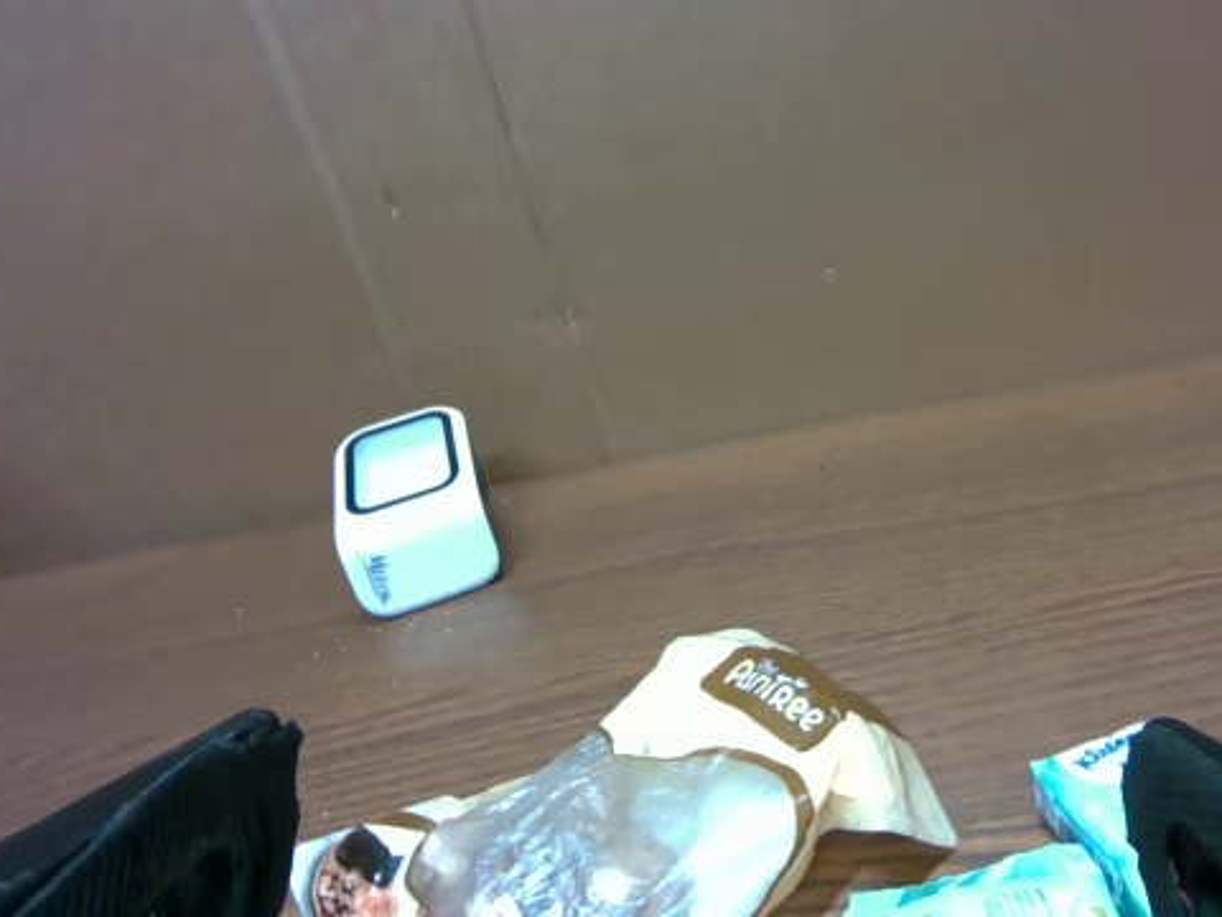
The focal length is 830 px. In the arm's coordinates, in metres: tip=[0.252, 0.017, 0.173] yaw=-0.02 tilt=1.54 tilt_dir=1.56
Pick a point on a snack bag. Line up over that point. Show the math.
Snack bag: pixel (686, 790)
Going straight down, the gripper lands: below the image
Gap right in the image ≈ -0.053 m
Gap up in the image ≈ 0.142 m
Image right, in the arm's axes = (cos(yaw), sin(yaw)) = (cos(-0.02), sin(-0.02)) = (1.000, -0.020)
Image up, in the arm's axes = (-sin(yaw), cos(yaw)) = (0.020, 1.000)
Move = gap right × image right + gap up × image up = -0.053 × (1.000, -0.020) + 0.142 × (0.020, 1.000) = (-0.050, 0.143) m
New position = tip + move = (0.252, 0.017) + (-0.050, 0.143) = (0.202, 0.160) m
Distance to move = √((-0.050)² + 0.143²) = 0.151 m
Lined up to begin with (within 0.02 m)? 0.151 ≥ 0.02, so no
